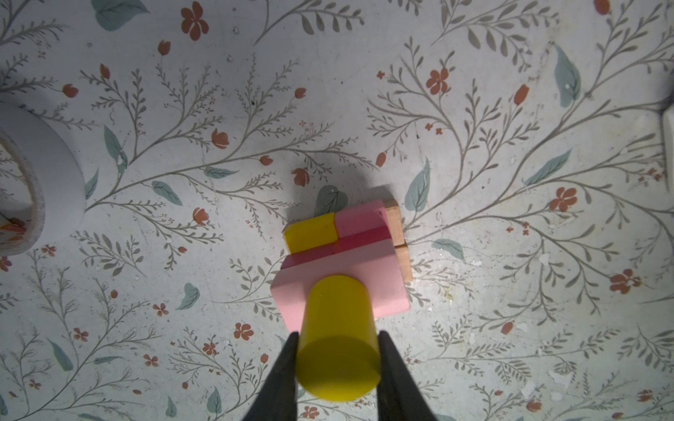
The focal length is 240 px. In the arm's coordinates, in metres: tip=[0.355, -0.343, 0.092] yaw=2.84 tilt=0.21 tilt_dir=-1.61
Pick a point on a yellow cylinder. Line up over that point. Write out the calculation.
Yellow cylinder: at (337, 367)
Spot straight below the gripper: (335, 347)
Error right in the image ≈ 0.002 m
Error up in the image ≈ 0.007 m (measured parallel to the ground, though from here the point appears below the landing spot)
Image right, in the arm's axes = (cos(yaw), sin(yaw)) = (cos(2.84), sin(2.84)) = (-0.955, 0.297)
Image up, in the arm's axes = (-sin(yaw), cos(yaw)) = (-0.297, -0.955)
Move = error right * image right + error up * image up = 0.002 * (-0.955, 0.297) + 0.007 * (-0.297, -0.955) = (-0.004, -0.006) m
Goal = tip + move = (0.355, -0.343) + (-0.004, -0.006) = (0.351, -0.349) m
Distance to move = sqrt((-0.004)^2 + (-0.006)^2) = 0.007 m
Lined up to begin with (within 0.02 m)? 0.007 < 0.02, so yes
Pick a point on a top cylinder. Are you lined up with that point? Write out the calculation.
Top cylinder: at (335, 325)
Spot straight below the gripper: (335, 347)
Error right in the image ≈ 0.001 m
Error up in the image ≈ 0.018 m
Image right, in the arm's axes = (cos(yaw), sin(yaw)) = (cos(2.84), sin(2.84)) = (-0.955, 0.297)
Image up, in the arm's axes = (-sin(yaw), cos(yaw)) = (-0.297, -0.955)
Move = error right * image right + error up * image up = 0.001 * (-0.955, 0.297) + 0.018 * (-0.297, -0.955) = (-0.006, -0.017) m
Goal = tip + move = (0.355, -0.343) + (-0.006, -0.017) = (0.349, -0.360) m
Distance to move = sqrt((-0.006)^2 + (-0.017)^2) = 0.018 m
Lined up (within 0.02 m)? 0.018 < 0.02, so yes
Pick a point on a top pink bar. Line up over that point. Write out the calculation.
Top pink bar: at (383, 284)
Spot straight below the gripper: (335, 347)
Error right in the image ≈ 0.020 m
Error up in the image ≈ 0.017 m
Image right, in the arm's axes = (cos(yaw), sin(yaw)) = (cos(2.84), sin(2.84)) = (-0.955, 0.297)
Image up, in the arm's axes = (-sin(yaw), cos(yaw)) = (-0.297, -0.955)
Move = error right * image right + error up * image up = 0.020 * (-0.955, 0.297) + 0.017 * (-0.297, -0.955) = (-0.024, -0.010) m
Goal = tip + move = (0.355, -0.343) + (-0.024, -0.010) = (0.331, -0.353) m
Distance to move = sqrt((-0.024)^2 + (-0.010)^2) = 0.026 m
Lined up to begin with (within 0.02 m)? 0.026 >= 0.02, so no
